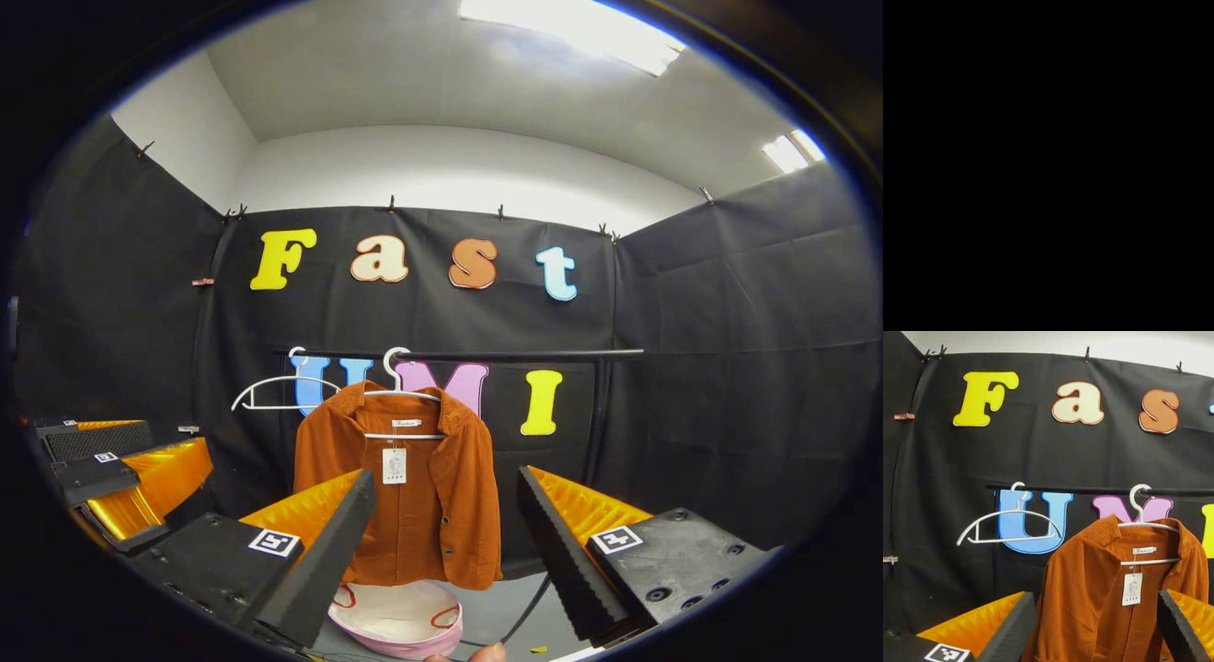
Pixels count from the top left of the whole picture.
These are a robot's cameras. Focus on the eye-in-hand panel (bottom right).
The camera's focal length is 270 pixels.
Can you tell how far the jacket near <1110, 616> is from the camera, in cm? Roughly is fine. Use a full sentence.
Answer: From the viewpoint of this photo, the jacket near <1110, 616> is 58cm away.
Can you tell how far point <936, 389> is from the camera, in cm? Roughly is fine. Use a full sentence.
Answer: From the viewpoint of this photo, point <936, 389> is 113cm away.
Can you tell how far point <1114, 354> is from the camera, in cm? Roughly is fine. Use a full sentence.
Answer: From the viewpoint of this photo, point <1114, 354> is 114cm away.
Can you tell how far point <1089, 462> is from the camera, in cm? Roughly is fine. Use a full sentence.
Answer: From the viewpoint of this photo, point <1089, 462> is 110cm away.
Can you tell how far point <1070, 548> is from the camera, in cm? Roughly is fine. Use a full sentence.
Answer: From the viewpoint of this photo, point <1070, 548> is 53cm away.
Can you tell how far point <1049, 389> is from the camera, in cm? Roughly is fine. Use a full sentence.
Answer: From the viewpoint of this photo, point <1049, 389> is 111cm away.
